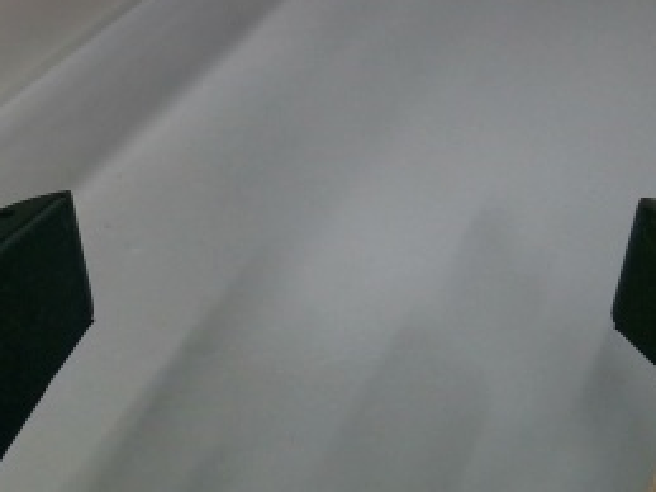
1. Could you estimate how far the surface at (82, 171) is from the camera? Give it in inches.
Around 5.8 inches.
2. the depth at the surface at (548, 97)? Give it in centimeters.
Around 15.8 centimeters.
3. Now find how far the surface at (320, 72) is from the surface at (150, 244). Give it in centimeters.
Straight line: 7.1 centimeters.
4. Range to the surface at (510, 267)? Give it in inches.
5.3 inches from the camera.
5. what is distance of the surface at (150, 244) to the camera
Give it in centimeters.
Estimated at 13.8 centimeters.
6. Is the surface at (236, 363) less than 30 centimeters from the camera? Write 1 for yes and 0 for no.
1
